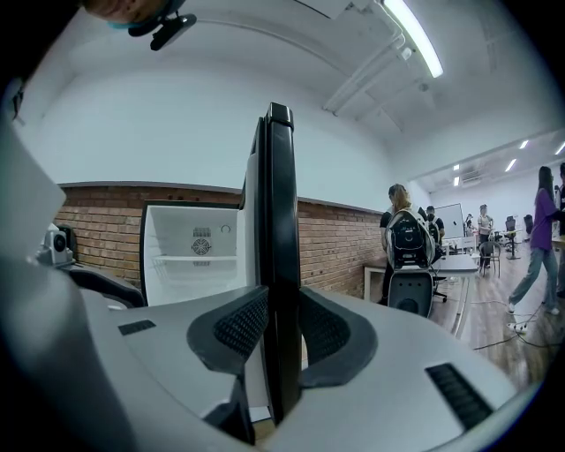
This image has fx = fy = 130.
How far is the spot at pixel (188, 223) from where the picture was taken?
About 0.60 m.
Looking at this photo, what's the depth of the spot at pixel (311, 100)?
About 1.36 m.
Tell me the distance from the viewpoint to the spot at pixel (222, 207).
About 0.47 m.
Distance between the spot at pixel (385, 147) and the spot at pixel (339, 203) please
About 2.29 m.
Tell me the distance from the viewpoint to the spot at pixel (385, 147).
About 2.18 m.
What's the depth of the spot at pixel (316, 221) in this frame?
About 1.24 m.
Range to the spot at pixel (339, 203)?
About 1.25 m.
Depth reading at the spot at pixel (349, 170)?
About 1.42 m.
